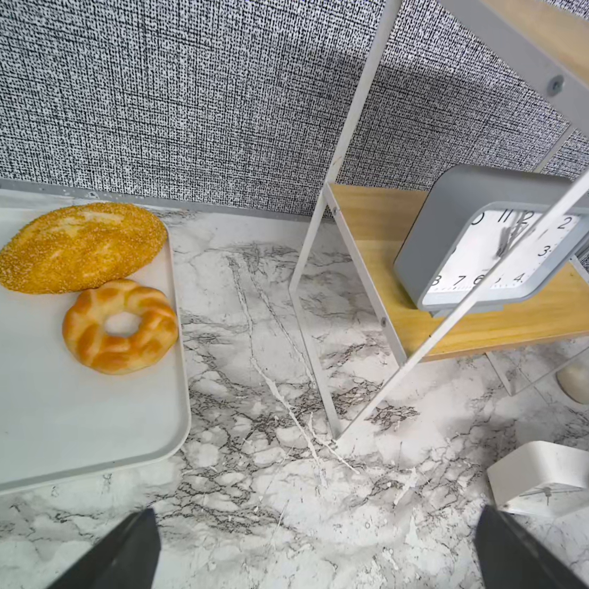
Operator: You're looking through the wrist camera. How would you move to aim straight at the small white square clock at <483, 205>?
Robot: Before approaching the small white square clock at <483, 205>, the arm must first move 11.0cm right and 4.9cm up.
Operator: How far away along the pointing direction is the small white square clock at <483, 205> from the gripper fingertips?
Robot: Looking down the gripper's axis, the fingertips are behind the small white square clock at <483, 205> by 17.6cm.
